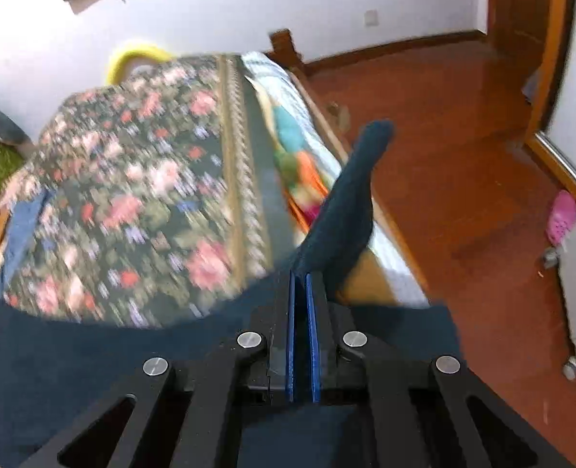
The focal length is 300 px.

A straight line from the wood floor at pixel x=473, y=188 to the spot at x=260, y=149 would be 83.2 cm long.
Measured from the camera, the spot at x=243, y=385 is 6.9 cm away.
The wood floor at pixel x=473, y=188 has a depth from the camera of 85.1 cm.
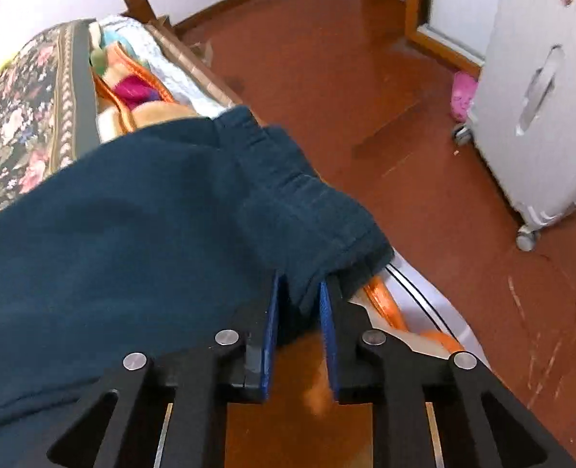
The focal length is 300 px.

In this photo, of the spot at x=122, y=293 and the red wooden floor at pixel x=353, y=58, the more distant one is the red wooden floor at pixel x=353, y=58.
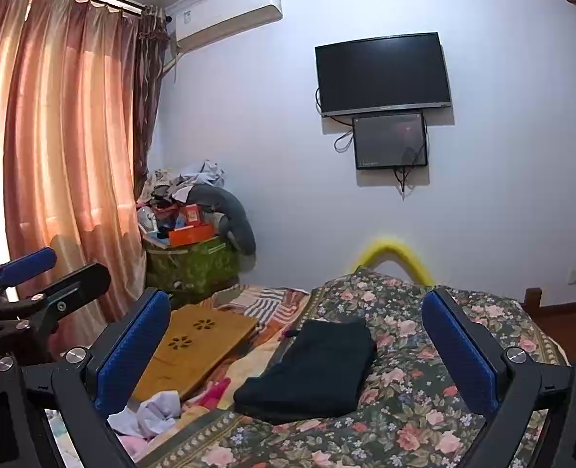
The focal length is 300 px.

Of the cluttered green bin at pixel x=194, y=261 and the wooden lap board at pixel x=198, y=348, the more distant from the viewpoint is the cluttered green bin.
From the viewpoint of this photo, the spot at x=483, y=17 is 107.3 cm away.
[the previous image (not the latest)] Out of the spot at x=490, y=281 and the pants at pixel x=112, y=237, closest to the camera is the pants at pixel x=112, y=237.
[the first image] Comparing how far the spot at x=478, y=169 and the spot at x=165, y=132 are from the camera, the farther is the spot at x=478, y=169.
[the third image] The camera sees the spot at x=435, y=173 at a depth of 144.2 cm.
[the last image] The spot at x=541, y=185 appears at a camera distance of 119.1 cm.
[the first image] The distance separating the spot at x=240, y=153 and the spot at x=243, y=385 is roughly 32.0 cm.
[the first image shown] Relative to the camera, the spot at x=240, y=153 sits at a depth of 35.4 cm.
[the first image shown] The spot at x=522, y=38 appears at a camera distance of 101.6 cm.
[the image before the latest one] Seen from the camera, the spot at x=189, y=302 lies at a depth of 12.4 cm.
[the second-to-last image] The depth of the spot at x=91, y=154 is 15.7 cm.
